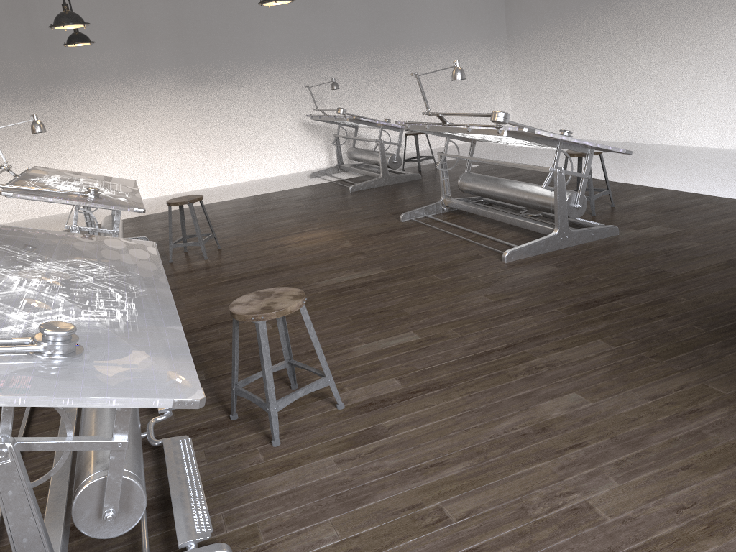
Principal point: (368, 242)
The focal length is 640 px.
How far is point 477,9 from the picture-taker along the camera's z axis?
35.6 feet

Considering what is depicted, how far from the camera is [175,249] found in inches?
236

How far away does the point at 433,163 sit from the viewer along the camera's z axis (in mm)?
9324

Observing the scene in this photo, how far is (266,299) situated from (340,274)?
199 centimetres

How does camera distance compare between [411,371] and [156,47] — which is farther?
[156,47]

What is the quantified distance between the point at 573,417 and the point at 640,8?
749cm

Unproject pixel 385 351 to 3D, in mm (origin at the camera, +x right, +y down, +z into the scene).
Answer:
(89, 547, 3215)

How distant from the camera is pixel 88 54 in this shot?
8.83 m

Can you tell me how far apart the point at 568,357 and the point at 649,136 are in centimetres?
669

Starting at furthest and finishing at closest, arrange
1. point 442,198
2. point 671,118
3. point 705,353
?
1. point 671,118
2. point 442,198
3. point 705,353

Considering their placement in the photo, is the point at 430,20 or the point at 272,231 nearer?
the point at 272,231

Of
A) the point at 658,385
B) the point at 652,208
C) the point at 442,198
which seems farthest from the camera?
the point at 442,198

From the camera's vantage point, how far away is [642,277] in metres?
3.78

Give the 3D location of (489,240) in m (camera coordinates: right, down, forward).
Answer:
(0.94, -0.02, 4.96)

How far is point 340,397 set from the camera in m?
2.71

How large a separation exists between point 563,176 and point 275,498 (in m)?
3.08

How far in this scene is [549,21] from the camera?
32.9 ft

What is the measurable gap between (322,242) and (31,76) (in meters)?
5.65

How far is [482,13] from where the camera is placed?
35.7ft

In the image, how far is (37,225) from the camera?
836 cm

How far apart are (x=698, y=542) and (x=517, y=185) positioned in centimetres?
364

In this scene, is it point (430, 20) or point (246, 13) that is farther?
point (430, 20)

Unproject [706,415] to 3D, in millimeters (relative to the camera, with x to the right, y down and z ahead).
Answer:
(1238, 633, 2330)
